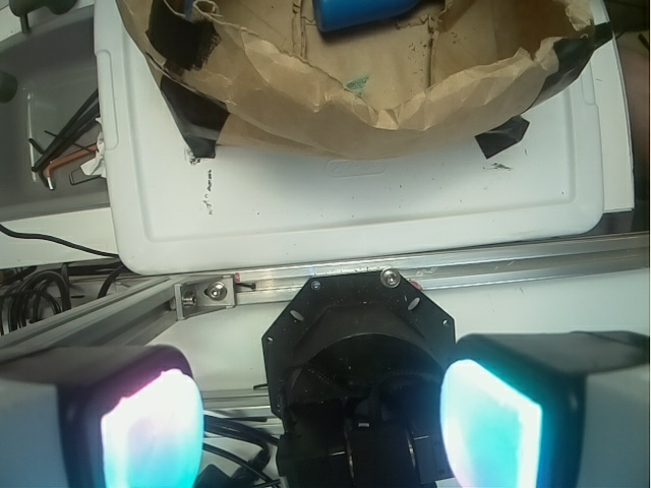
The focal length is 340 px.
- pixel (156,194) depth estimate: 29.5 centimetres
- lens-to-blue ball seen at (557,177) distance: not in this picture
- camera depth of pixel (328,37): 27.0 centimetres
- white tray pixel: (356,202)
